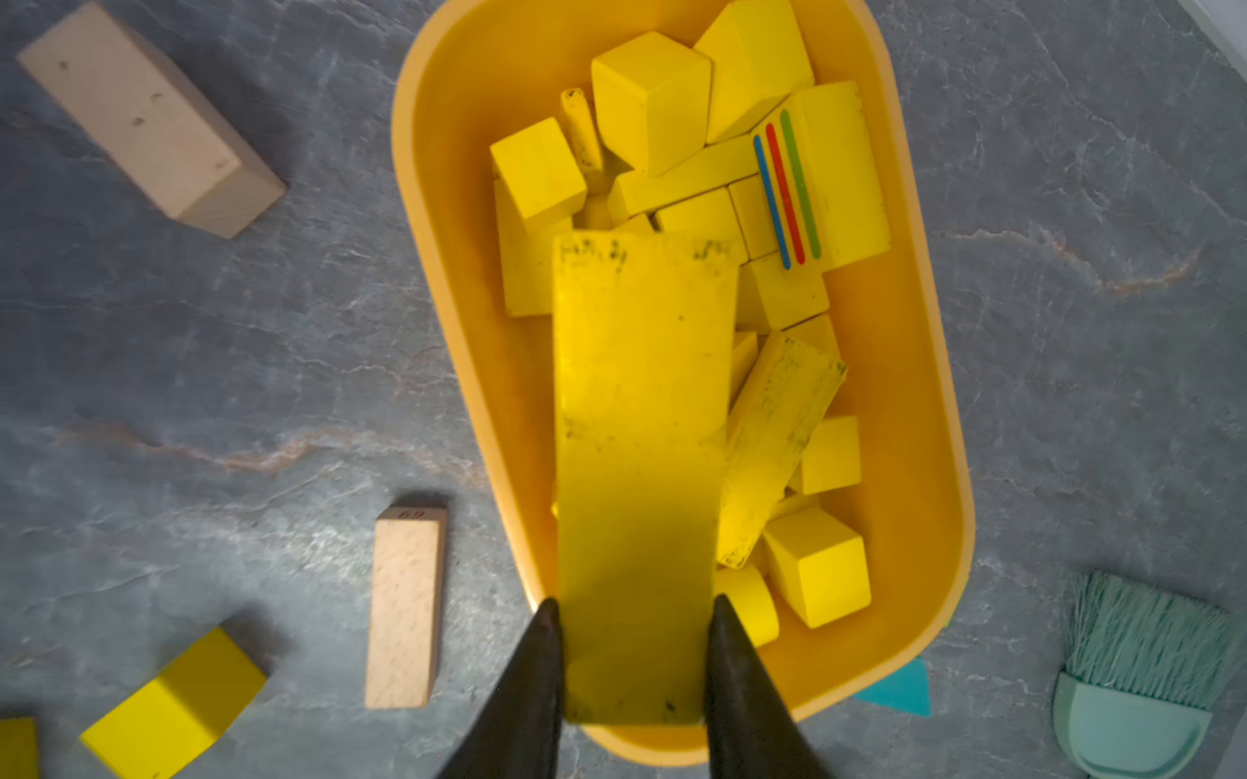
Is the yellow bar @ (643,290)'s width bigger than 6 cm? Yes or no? no
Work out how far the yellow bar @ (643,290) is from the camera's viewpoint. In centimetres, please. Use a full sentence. The distance from the camera to the yellow bar @ (643,290) is 7.1 cm.
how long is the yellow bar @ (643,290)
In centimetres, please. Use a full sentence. The longest measurement of the yellow bar @ (643,290) is around 8.9 cm.
